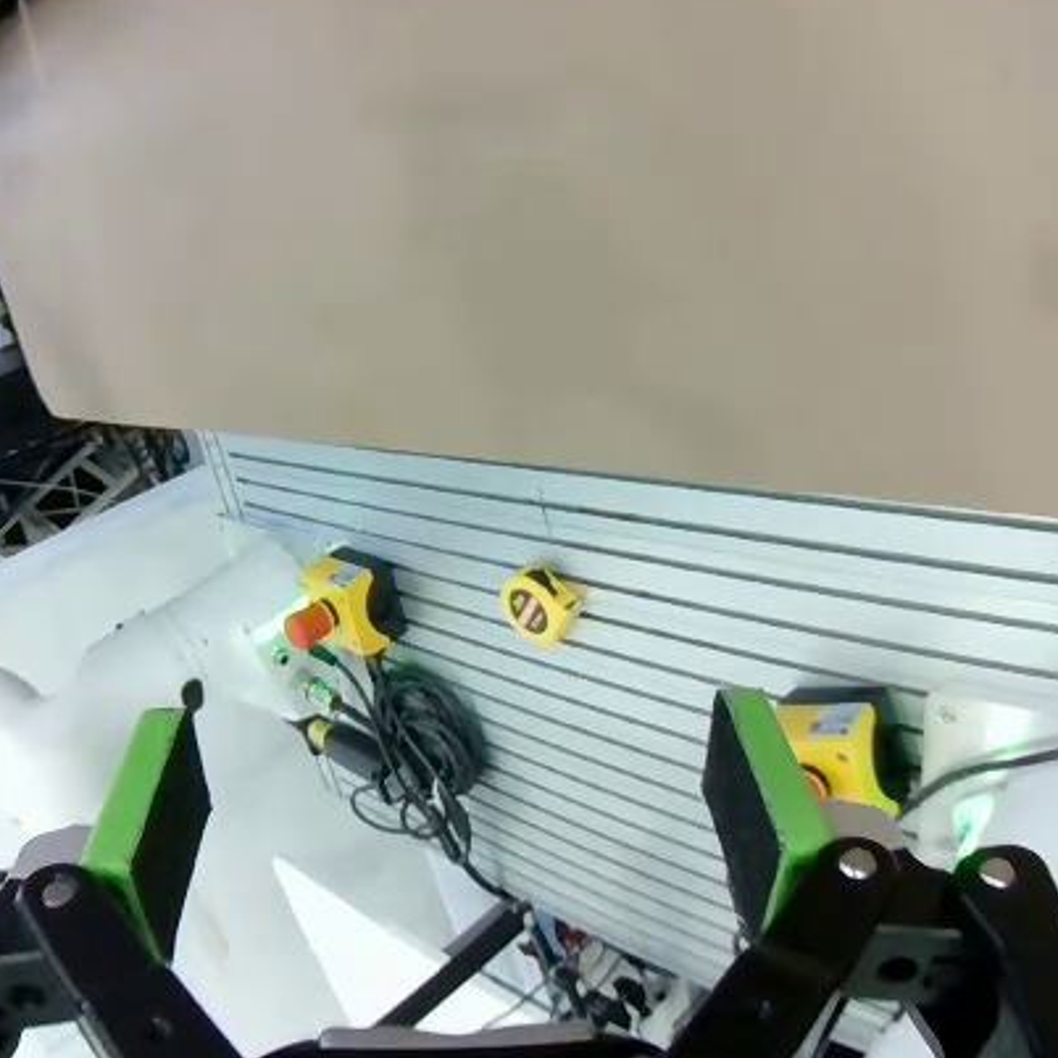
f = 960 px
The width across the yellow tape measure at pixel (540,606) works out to 5.9 cm.
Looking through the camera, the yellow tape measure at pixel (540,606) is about 71.2 cm away.
